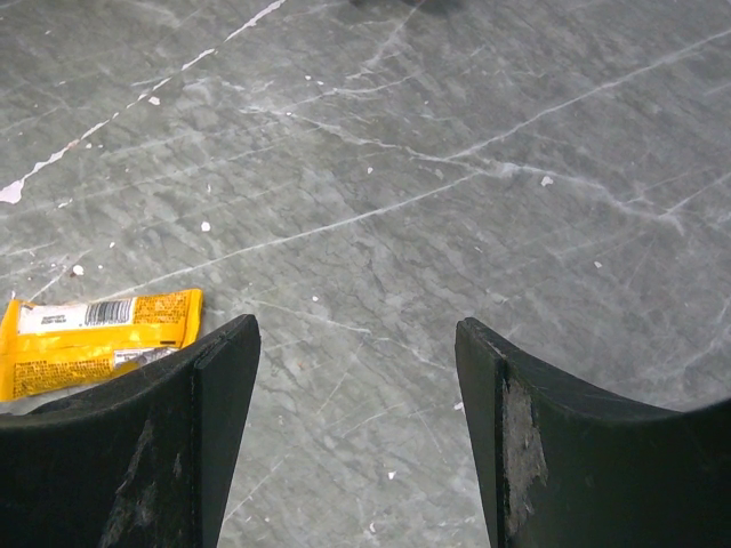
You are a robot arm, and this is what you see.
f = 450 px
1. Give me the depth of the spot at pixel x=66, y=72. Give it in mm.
I'd say 350 mm.
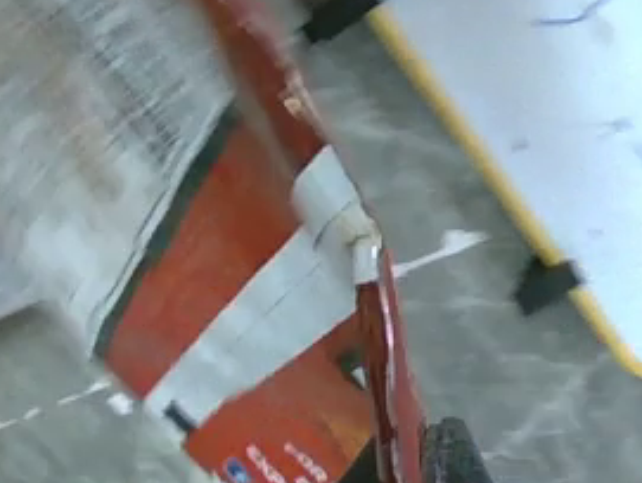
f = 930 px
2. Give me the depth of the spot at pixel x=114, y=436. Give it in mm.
I'd say 364 mm.
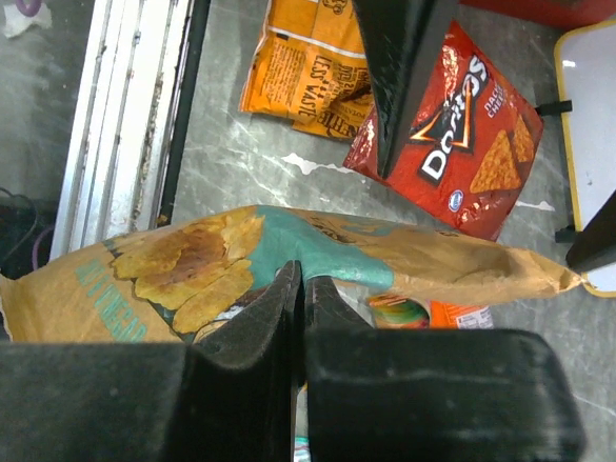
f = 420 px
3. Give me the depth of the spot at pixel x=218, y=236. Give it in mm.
I'd say 210 mm.
